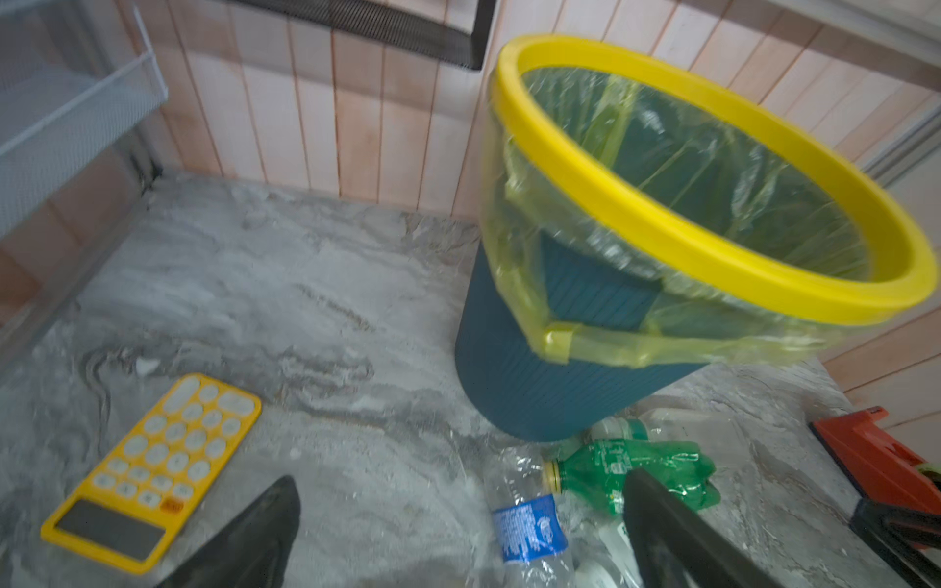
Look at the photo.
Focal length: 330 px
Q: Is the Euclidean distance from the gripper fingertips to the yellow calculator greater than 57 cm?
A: No.
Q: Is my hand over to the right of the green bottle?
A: No.
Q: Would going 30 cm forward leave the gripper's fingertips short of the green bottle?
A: No.
